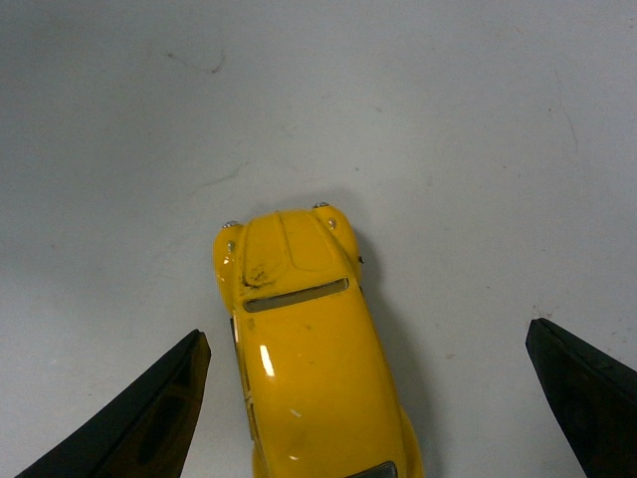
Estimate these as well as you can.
**I'd like the distance from the camera to the toy near (x=325, y=413). Roughly is fine.**
4 inches

